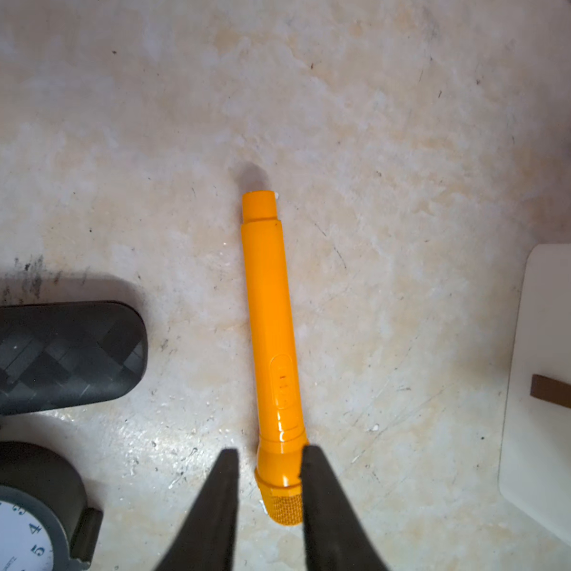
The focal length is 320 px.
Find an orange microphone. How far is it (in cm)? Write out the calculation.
Pixel: (269, 320)
Opposite edges: (266, 191), (285, 526)
Apparent size = √((285 − 266)² + (526 − 191)²) = 336 px
Actual size ≈ 22.9 cm
Distance from the camera = focal length × actual size ÷ apparent size = 320 × 22.9 ÷ 336 = 21.8 cm
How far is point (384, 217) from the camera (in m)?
0.29
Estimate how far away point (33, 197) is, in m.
0.21
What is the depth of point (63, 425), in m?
0.23
